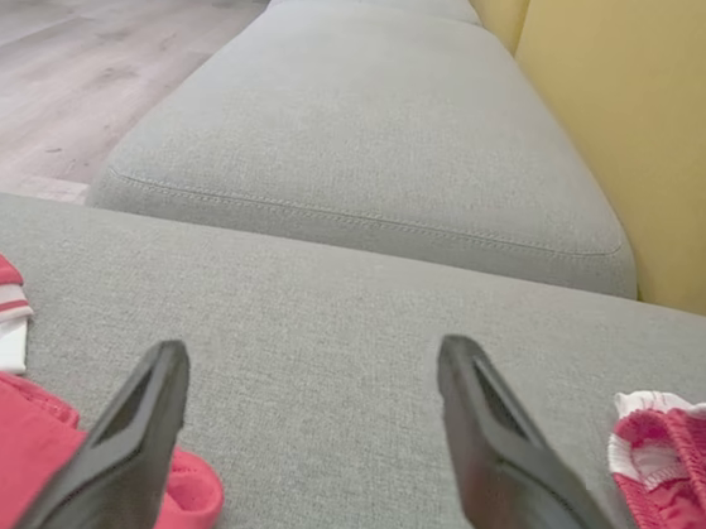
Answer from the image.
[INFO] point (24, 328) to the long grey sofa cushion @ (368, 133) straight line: 46.2 cm.
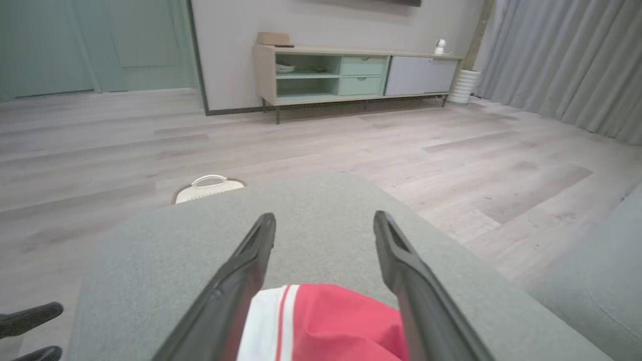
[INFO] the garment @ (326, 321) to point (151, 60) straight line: 312.2 cm.
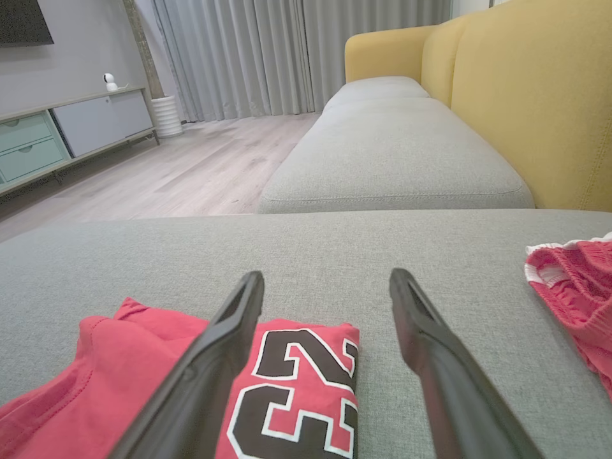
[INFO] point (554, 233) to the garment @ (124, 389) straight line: 44.0 cm.
